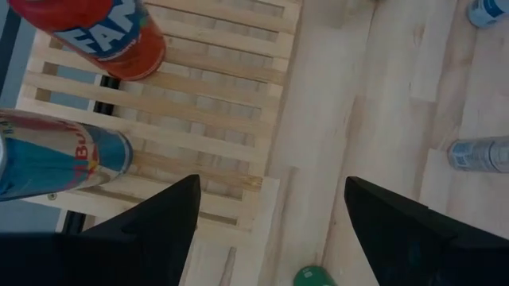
the blue Red Bull can seen at (62,155) forward separation from the jaw tips along the approach axis: 44 millimeters
required lateral move for the blue Red Bull can seen at (62,155): Left
